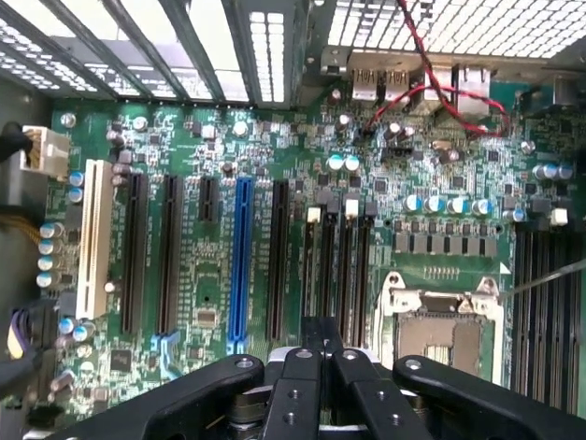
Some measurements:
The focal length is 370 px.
Prompt: How far is the square silver processor socket @ (446,323) from where the picture was taken?
A: 21.2 centimetres
B: 41.4 centimetres
C: 5.5 centimetres
D: 10.8 centimetres
Response: A: 21.2 centimetres

Prompt: Give me the range from the camera to pixel (118,349).
A: 20.8 centimetres
B: 41.5 centimetres
Response: A: 20.8 centimetres

Prompt: Estimate how far from the lens pixel (372,314) is.
A: 38.7 centimetres
B: 6.4 centimetres
C: 11.6 centimetres
D: 21.2 centimetres
Response: D: 21.2 centimetres

